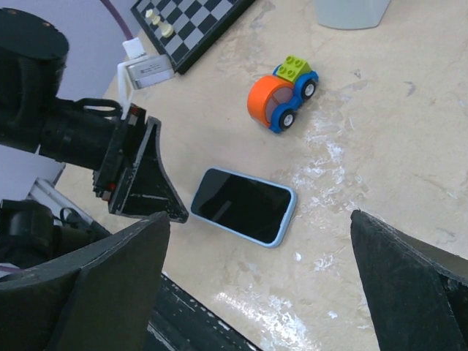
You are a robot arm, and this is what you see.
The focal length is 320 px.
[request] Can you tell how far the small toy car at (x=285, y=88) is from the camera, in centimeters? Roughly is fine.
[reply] approximately 40 cm
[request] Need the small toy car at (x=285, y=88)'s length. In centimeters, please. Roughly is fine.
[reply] approximately 10 cm
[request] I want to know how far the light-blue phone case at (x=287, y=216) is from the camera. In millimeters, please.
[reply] approximately 374 mm
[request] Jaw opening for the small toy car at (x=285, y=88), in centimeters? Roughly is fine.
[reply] approximately 6 cm
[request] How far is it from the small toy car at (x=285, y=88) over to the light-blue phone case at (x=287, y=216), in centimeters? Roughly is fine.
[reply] approximately 16 cm
